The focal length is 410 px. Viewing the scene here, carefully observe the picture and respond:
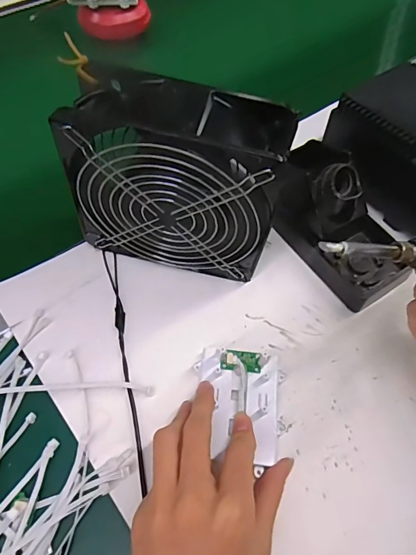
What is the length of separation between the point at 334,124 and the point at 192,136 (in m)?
0.218

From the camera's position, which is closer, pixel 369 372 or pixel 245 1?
pixel 369 372

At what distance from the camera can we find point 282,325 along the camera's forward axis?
34.9cm

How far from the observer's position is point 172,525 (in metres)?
0.215

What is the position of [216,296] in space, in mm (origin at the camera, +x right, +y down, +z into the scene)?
(7, 16, 363)

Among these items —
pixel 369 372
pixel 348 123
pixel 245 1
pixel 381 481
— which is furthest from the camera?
pixel 245 1

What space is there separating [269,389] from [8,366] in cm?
19.6

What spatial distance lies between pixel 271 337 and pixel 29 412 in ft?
0.636

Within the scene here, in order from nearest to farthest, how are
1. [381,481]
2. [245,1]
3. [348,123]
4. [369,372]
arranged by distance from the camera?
[381,481] → [369,372] → [348,123] → [245,1]

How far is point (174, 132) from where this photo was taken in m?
0.241

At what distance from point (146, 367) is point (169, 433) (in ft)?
0.246

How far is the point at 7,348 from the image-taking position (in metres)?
0.320

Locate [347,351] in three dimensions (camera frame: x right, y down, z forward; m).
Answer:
(0.116, 0.061, 0.340)

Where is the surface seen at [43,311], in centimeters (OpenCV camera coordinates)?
(-13.6, 2.8, 33.9)

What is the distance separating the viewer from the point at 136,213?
30.7cm

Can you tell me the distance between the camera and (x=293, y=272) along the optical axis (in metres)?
0.377

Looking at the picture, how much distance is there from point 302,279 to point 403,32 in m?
1.212

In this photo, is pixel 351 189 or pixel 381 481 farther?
pixel 351 189

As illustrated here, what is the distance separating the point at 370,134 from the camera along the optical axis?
0.380m

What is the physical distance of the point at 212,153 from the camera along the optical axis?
0.246 meters

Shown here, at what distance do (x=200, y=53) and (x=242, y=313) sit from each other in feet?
2.863

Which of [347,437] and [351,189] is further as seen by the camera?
[351,189]

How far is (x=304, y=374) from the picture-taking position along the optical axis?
328mm
